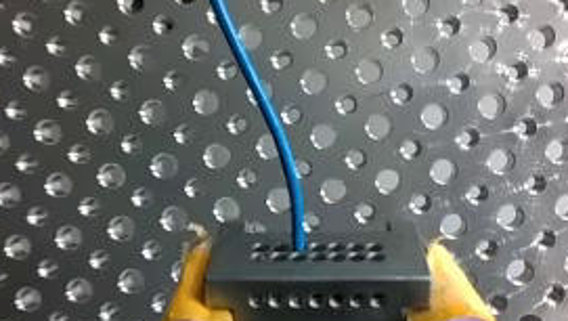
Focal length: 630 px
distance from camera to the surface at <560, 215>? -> 22.1 cm.
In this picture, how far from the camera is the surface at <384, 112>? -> 22.6 cm.
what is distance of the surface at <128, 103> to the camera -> 23.5 cm.
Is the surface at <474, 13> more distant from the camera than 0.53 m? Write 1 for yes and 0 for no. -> 0
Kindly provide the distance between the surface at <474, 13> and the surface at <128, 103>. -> 12.8 cm.
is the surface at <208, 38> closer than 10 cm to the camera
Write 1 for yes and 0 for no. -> 0
